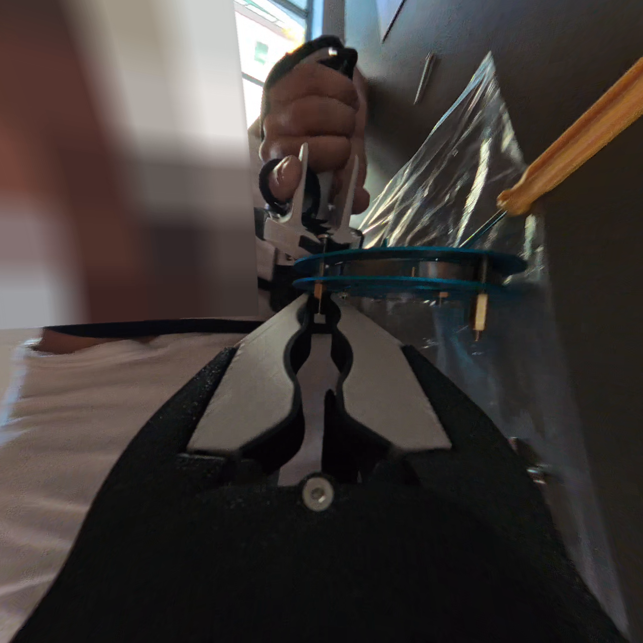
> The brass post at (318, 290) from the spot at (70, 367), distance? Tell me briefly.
Close to 27.4cm.
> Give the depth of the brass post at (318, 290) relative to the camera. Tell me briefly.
The camera is 13.4cm from the brass post at (318, 290).
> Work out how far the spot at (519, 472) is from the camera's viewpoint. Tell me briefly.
Approximately 5.9cm.
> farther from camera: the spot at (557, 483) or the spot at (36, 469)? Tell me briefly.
My answer is the spot at (36, 469).
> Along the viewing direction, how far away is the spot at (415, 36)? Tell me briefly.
Close to 27.7cm.
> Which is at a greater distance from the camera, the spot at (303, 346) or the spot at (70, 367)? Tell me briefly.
The spot at (70, 367) lies farther out.
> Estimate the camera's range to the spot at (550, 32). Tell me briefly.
Roughly 15.3cm from the viewpoint.
